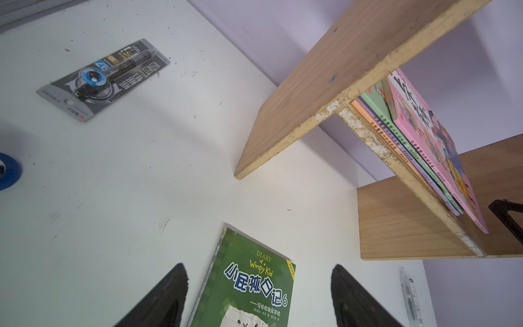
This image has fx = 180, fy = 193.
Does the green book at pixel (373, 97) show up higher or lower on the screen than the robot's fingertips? Higher
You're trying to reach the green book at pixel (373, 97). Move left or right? Right
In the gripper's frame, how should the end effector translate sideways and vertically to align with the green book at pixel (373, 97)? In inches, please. Right by 4.4 in, then up by 2.6 in
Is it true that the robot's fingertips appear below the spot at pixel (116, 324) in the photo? No
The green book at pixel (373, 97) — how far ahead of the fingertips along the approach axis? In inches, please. 4.9 in
